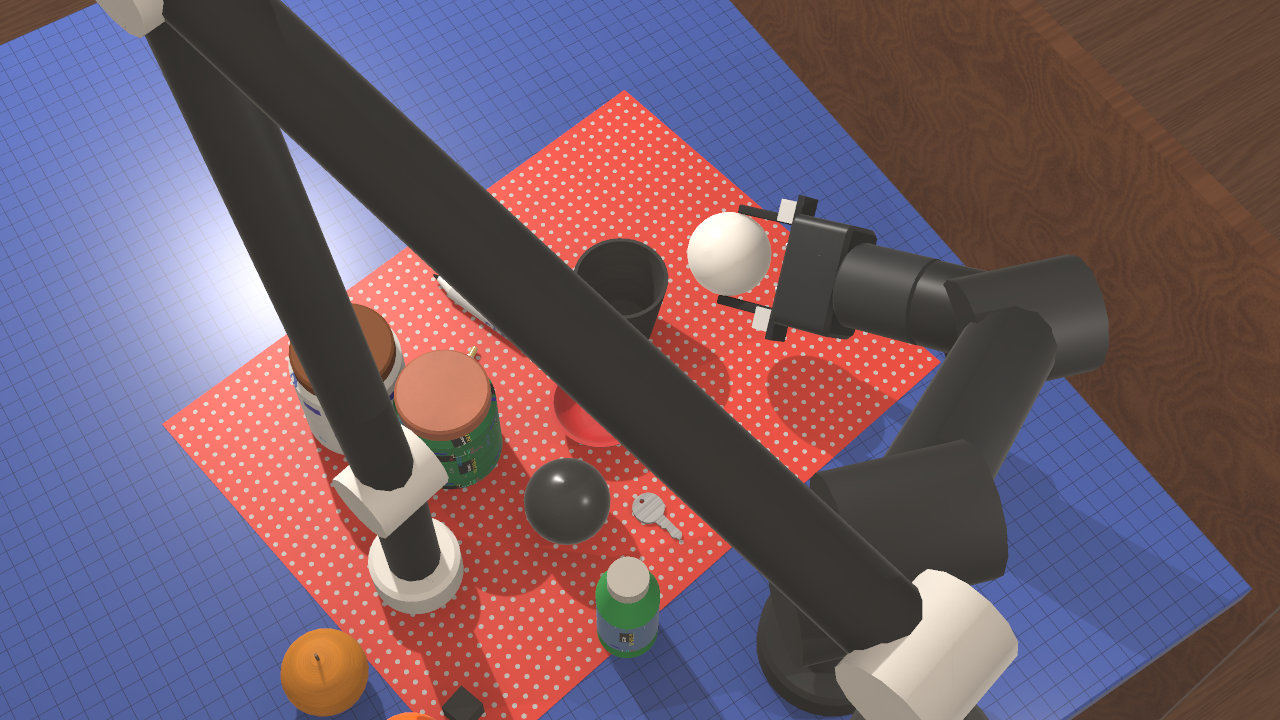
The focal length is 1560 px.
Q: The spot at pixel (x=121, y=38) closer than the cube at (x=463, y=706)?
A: No.
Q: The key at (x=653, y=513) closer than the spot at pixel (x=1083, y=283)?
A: No.
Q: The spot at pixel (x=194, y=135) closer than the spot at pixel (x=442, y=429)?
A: Yes.
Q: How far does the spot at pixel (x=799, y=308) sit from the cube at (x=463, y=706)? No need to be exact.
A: 0.38 m.
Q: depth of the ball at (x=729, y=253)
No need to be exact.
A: 1.19 m.
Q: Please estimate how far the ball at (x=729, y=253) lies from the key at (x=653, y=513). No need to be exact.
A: 0.21 m.
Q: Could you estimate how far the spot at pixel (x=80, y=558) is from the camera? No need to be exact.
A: 1.21 m.
